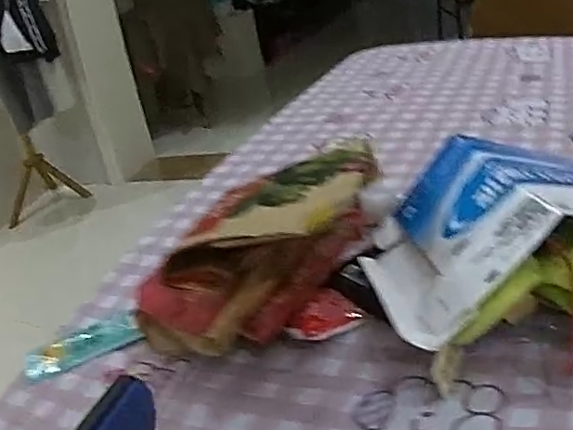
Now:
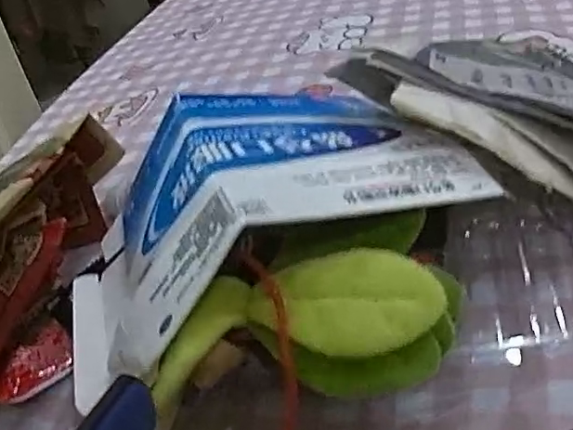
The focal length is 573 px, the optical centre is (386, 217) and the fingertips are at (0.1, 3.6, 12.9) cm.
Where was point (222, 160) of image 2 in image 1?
[520, 178]
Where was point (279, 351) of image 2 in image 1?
[569, 301]
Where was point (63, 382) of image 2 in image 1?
[351, 331]
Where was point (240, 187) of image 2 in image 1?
[544, 194]
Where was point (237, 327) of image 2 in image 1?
[537, 284]
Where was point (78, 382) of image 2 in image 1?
[399, 322]
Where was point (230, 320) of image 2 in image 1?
[535, 279]
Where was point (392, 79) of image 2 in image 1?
out of view
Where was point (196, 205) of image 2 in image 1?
[510, 202]
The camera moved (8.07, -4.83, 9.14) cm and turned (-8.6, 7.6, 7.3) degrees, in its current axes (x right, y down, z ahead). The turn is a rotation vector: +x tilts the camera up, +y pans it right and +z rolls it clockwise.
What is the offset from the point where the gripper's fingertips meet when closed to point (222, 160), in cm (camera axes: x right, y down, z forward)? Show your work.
Same point in image 1: (520, 178)
Lens distortion: small
With the camera's turn undone = (520, 178) rotated by (8.6, -7.6, -7.3) degrees = (433, 80)
Parallax in x = 433 − 222 = 211 px
Pixels from centre = 433 − 386 = 47 px
Depth = (focal length × move right − pixels from centre × move ahead) ÷ parallax = (573 × 8.07 − 47 × 9.14) ÷ 211 = (4624.11 − 429.58) ÷ 211 = 4194.53 ÷ 211 = 19.9 cm
Right of the camera ≈ -5.9 cm
Down from the camera ≈ -2.1 cm
Offset = (right, down, depth) − fingertips = (-5.9, -2.1, 19.9) − (0.1, 3.6, 12.9) = (-6.0, -5.7, 7.0) cm
Would closing now pinch that exact spot? no
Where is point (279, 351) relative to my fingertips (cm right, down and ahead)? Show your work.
Same point in image 1: (569, 301)
Lens distortion: small
With the camera's turn undone = (569, 301) rotated by (8.6, -7.6, -7.3) degrees = (491, 195)
Parallax in x = 491 − 279 = 212 px
Pixels from centre = 491 − 386 = 105 px
Depth = (focal length × move right − pixels from centre × move ahead) ÷ parallax = (573 × 8.07 − 105 × 9.14) ÷ 212 = (4624.11 − 959.7) ÷ 212 = 3664.41 ÷ 212 = 17.3 cm
Right of the camera ≈ -3.3 cm
Down from the camera ≈ 4.2 cm
Offset = (right, down, depth) − fingertips = (-3.3, 4.2, 17.3) − (0.1, 3.6, 12.9) = (-3.4, 0.6, 4.4) cm
Would closing now pinch that exact spot? no
